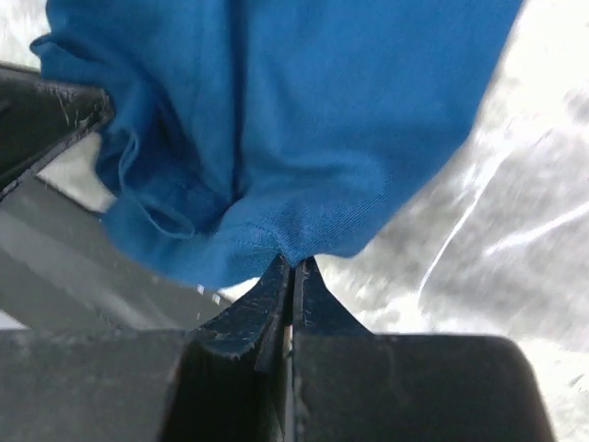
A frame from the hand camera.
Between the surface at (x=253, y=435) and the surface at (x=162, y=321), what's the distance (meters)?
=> about 0.211 meters
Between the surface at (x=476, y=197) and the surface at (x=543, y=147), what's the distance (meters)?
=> about 0.033 meters
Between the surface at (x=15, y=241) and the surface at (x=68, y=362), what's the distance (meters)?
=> about 0.293 meters
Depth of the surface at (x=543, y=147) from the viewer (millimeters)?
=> about 157 millimeters
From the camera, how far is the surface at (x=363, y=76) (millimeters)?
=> about 168 millimeters
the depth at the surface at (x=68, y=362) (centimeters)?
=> about 3.3 centimeters
